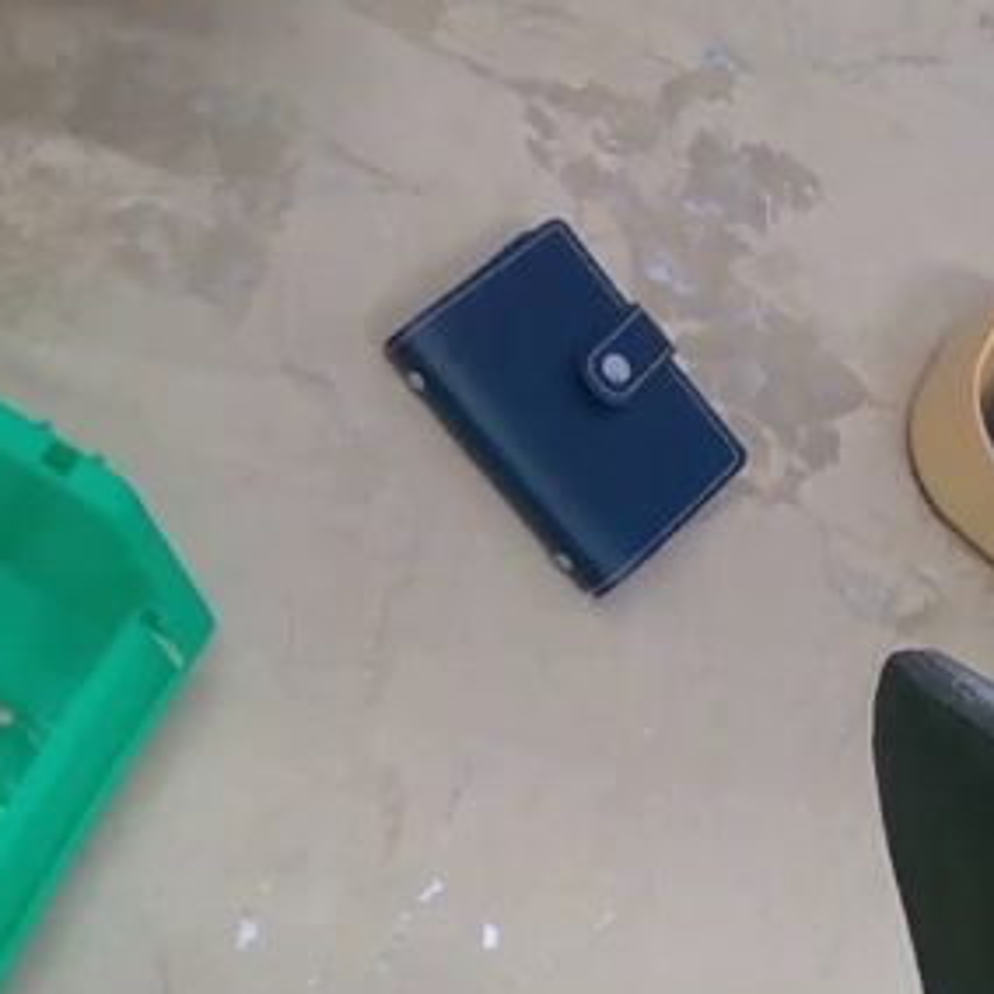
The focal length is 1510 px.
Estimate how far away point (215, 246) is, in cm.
46.2
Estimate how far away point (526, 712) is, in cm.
45.6
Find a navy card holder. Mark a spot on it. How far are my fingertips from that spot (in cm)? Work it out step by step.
Where the fingertips would meet: at (419, 689), depth ≈ 14.8 cm
Navy card holder: at (533, 358), depth ≈ 47.6 cm
Forward = object depth − fingertip depth = 47.6 − 14.8 = 32.8 cm
Right of the fingertips ≈ 1.9 cm
Down from the fingertips ≈ -4.9 cm
Straight-line distance = √(forward² + right² + down²) = √(32.8² + 1.9² + (-4.9)²) = 33.2 cm
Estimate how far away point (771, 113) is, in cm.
58.4
